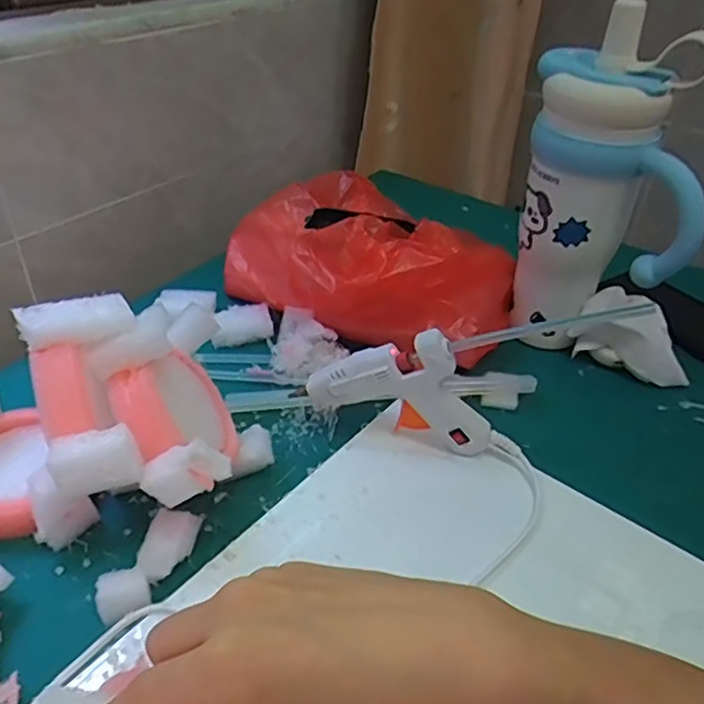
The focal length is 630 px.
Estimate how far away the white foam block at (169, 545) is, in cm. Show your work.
Endpoints: (183, 511), (152, 583)
True size ~ 5.3 cm
Size in pixels = sqrt((183 - 152)**2 + (583 - 511)**2) = 78 px
Depth = focal length * true size / size in pixels = 630 * 5.3 / 78 = 42.8 cm
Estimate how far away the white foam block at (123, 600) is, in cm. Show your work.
Endpoints: (96, 607), (146, 579)
True size ~ 3.6 cm
Size in pixels = sqrt((146 - 96)**2 + (607 - 579)**2) = 57 px
Depth = focal length * true size / size in pixels = 630 * 3.6 / 57 = 39.8 cm
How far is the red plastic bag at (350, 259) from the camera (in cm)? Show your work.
Endpoints: (240, 221), (508, 320)
True size ~ 28.4 cm
Size in pixels = sqrt((508 - 240)**2 + (320 - 221)**2) = 286 px
Depth = focal length * true size / size in pixels = 630 * 28.4 / 286 = 62.6 cm
